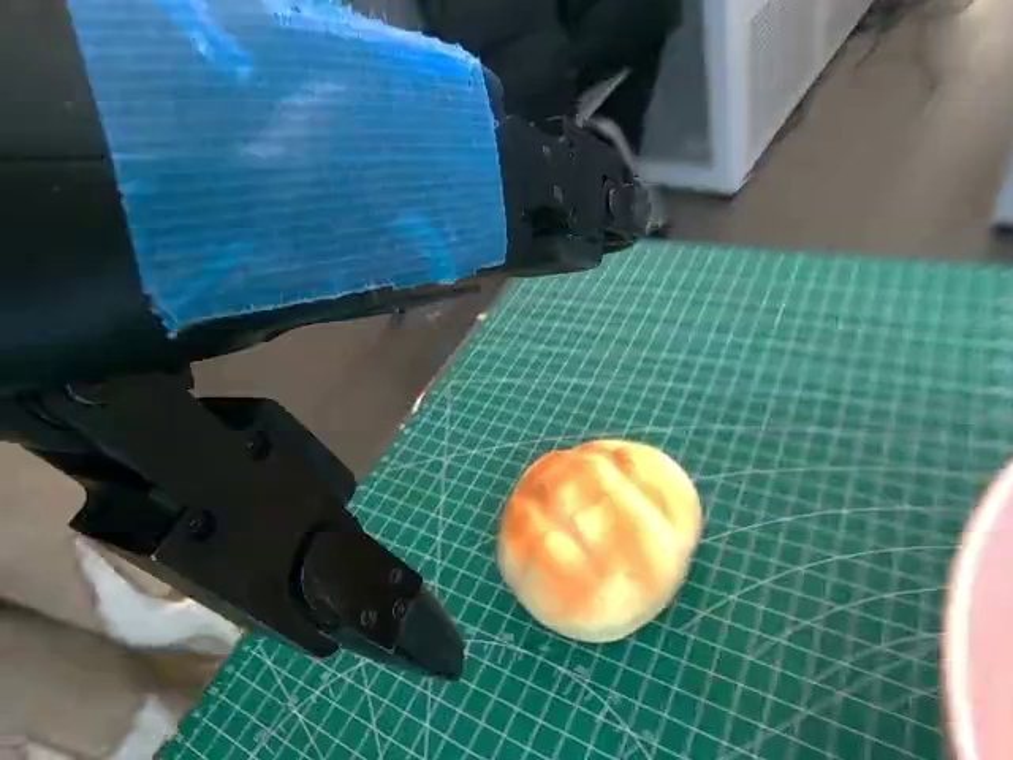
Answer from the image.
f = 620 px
[request] What's the bun seen at column 603, row 537's width, in inches? Round it.
[reply] 3 inches
